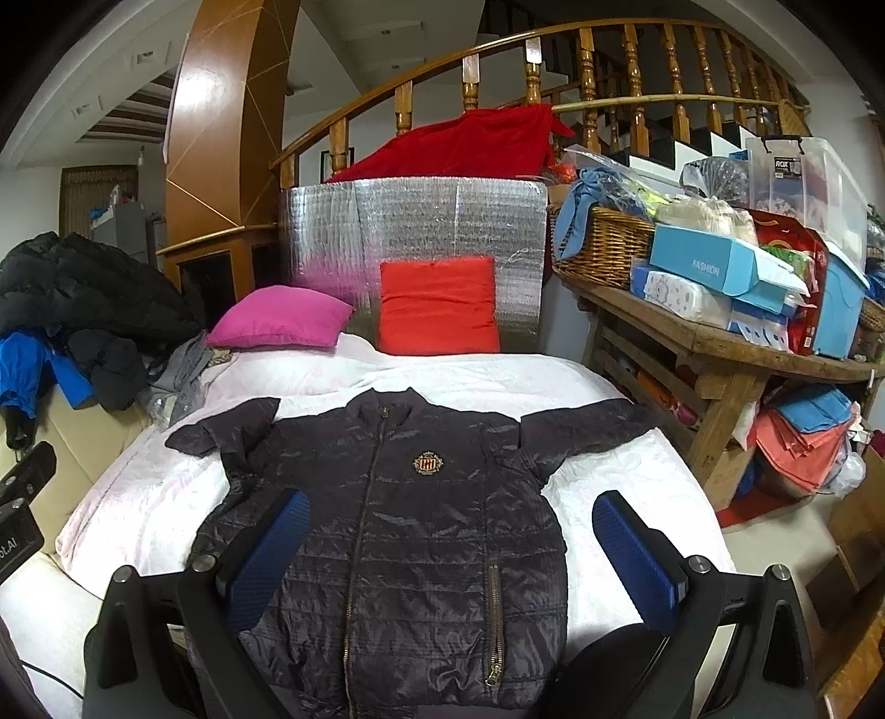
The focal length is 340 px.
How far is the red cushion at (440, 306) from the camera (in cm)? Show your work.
True span ≈ 38.6 cm
Edges: (380, 309), (495, 304)
Apparent span = √((495 − 380)² + (309 − 304)²) = 115 px
Depth = focal length × true span / apparent span = 340 × 38.6 / 115 = 114.1 cm
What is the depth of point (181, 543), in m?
0.34
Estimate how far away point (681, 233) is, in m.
0.54
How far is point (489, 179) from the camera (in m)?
1.01
